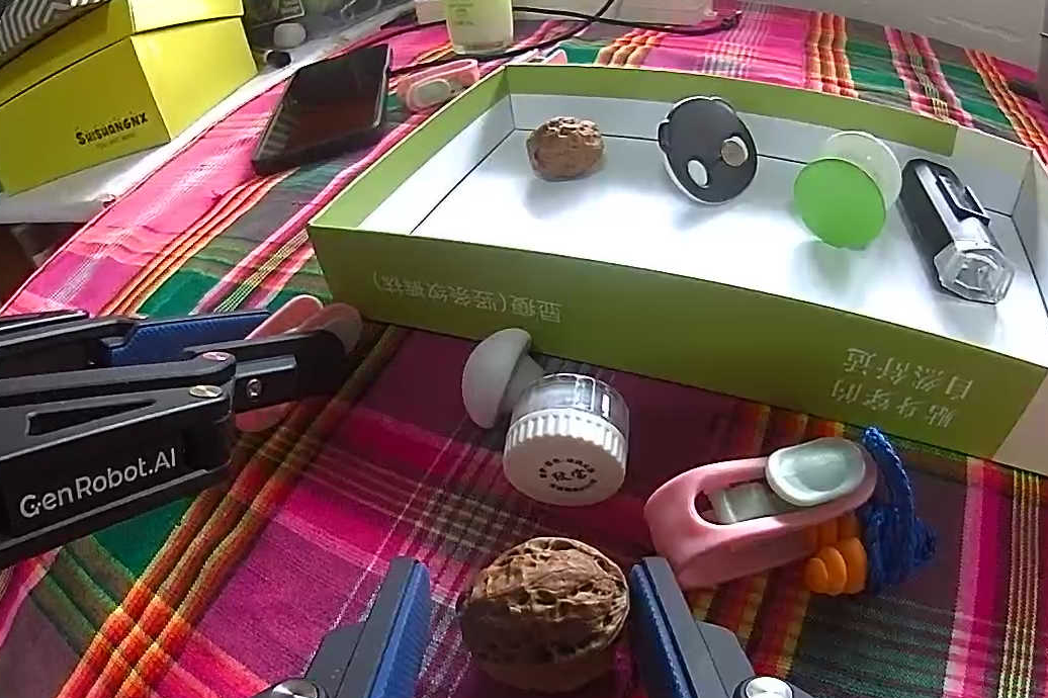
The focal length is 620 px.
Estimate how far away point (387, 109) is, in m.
0.324
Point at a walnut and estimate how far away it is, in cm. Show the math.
Pixel: (545, 624)
Opposite edges: (470, 590), (620, 638)
Span in the image = √((620 − 470)² + (638 − 590)²) = 157 px
Real span ≈ 2.8 cm
Distance = focal length × real span / span in the image = 620 × 2.8 / 157 = 11.1 cm
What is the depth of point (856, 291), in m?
0.176
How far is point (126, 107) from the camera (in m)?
0.363
